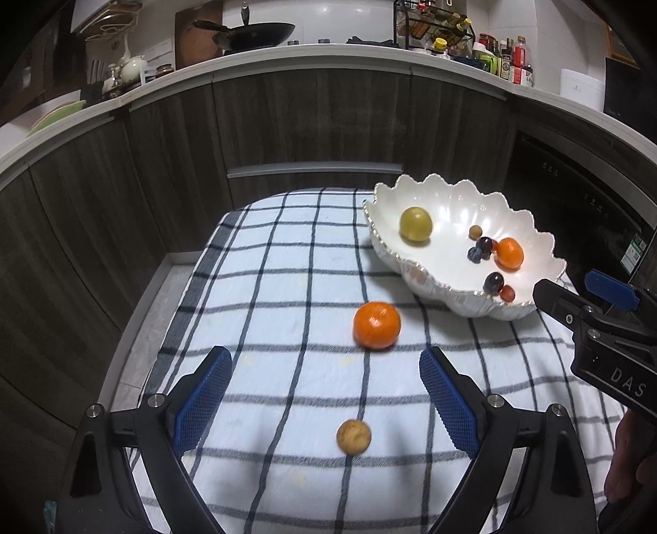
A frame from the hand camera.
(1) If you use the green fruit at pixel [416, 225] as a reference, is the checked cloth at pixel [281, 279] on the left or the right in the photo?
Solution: left
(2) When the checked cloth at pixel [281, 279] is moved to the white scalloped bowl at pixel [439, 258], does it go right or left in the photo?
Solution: right
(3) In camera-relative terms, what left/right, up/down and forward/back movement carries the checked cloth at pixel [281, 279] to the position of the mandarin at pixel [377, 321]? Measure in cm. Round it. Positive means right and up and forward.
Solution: [10, -4, -8]
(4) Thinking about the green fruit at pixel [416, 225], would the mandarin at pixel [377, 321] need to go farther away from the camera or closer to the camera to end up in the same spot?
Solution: farther
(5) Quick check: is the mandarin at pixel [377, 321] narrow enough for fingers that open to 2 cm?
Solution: No.
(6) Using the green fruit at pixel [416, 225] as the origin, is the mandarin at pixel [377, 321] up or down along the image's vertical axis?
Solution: down
